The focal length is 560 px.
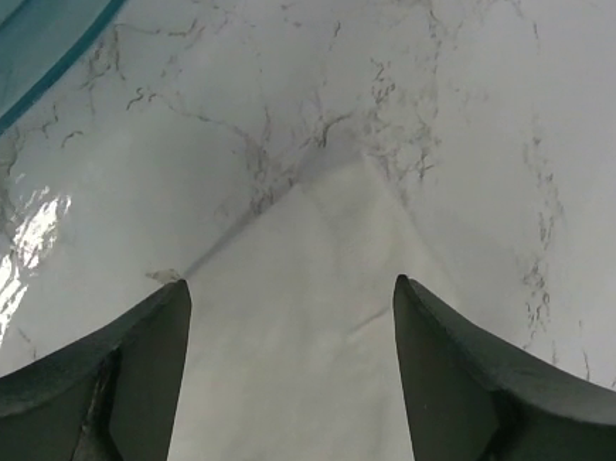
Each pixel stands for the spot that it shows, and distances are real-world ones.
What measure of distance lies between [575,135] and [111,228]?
163mm

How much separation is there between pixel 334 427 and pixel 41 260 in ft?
0.368

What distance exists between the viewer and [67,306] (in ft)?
0.553

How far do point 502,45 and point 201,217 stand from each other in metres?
0.116

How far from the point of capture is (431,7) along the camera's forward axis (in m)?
0.180

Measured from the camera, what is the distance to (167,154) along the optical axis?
168 millimetres

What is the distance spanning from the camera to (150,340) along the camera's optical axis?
0.354 ft

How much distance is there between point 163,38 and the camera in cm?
16.3

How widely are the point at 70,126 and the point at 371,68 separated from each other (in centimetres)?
9.5

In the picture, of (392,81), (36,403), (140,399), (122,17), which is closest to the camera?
(36,403)

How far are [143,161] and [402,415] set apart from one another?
0.126m

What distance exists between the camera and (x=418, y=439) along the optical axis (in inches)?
4.78

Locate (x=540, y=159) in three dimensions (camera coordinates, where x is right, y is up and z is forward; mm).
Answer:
(82, 25, 198)

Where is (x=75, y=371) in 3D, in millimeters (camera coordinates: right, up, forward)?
(-36, -22, 86)

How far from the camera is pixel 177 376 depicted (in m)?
0.134

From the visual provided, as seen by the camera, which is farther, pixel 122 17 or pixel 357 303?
pixel 357 303

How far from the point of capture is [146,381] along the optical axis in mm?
106

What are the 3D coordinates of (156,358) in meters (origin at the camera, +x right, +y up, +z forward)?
(-0.031, -0.026, 0.113)

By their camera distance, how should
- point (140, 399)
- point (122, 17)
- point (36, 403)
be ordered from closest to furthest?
point (36, 403) < point (140, 399) < point (122, 17)

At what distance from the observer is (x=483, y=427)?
0.080 metres

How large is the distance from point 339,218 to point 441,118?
0.158ft

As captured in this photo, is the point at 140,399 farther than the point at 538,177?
No

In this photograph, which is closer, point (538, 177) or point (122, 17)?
point (122, 17)
